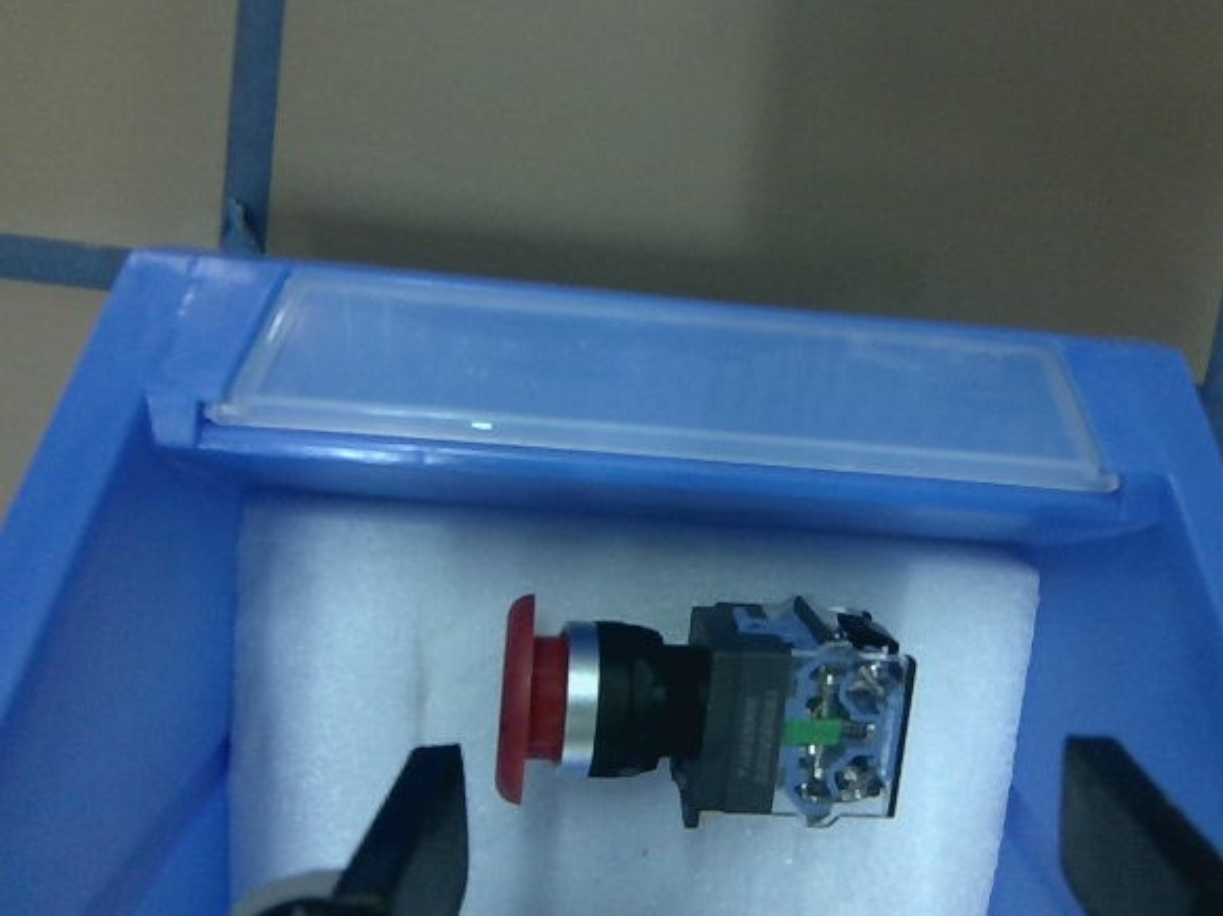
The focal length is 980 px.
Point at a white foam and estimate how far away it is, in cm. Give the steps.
Location: (371, 601)
Endpoints: (236, 693), (1013, 751)
Span in pixels = √((1013 - 236)² + (751 - 693)²) = 779 px
Physical span ≈ 17.3 cm
Depth = focal length · physical span / span in pixels = 980 · 17.3 / 779 = 21.8 cm
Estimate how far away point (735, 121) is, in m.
0.224
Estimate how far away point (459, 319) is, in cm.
17.6
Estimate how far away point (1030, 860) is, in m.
0.218
